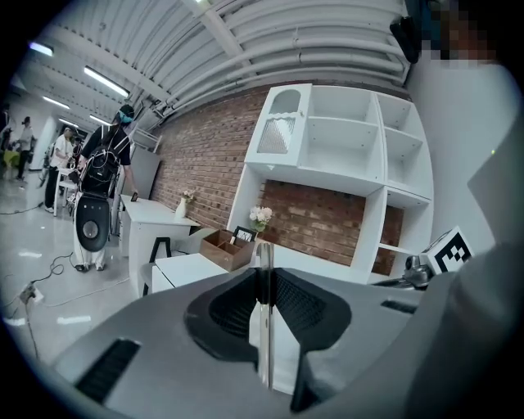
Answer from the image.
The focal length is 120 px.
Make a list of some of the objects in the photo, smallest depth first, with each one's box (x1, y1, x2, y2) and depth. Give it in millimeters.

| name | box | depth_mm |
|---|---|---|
| white desk | [151, 254, 227, 293] | 313 |
| brown wooden box | [200, 230, 255, 272] | 479 |
| black picture frame | [233, 226, 257, 245] | 615 |
| white vase | [174, 198, 187, 219] | 1147 |

